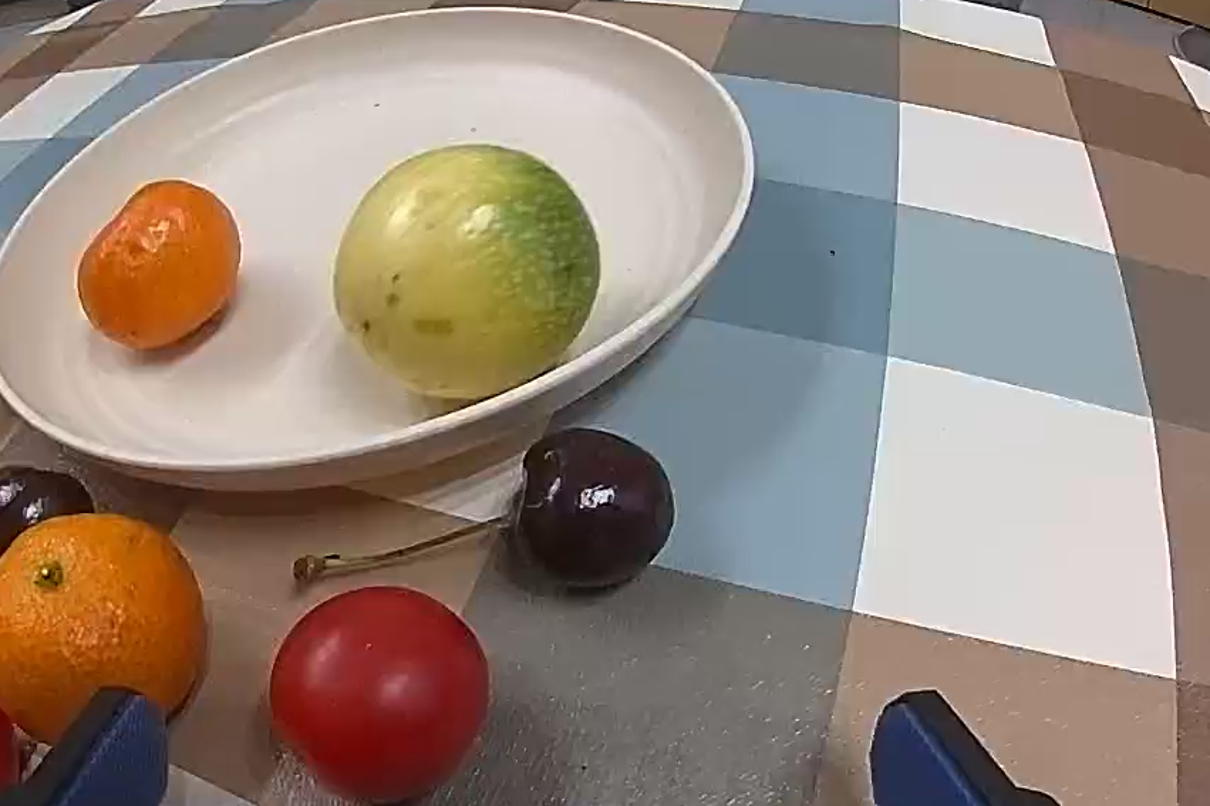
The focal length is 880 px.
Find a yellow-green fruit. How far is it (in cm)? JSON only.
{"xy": [468, 269], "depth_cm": 14.5}
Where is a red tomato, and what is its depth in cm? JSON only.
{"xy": [380, 692], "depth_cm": 11.4}
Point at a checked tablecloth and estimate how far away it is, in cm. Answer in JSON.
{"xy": [1018, 273], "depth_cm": 19.3}
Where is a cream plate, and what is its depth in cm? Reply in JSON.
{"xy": [333, 104], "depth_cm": 27.1}
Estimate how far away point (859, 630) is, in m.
0.139
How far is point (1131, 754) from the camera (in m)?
0.115
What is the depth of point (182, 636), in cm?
13.3
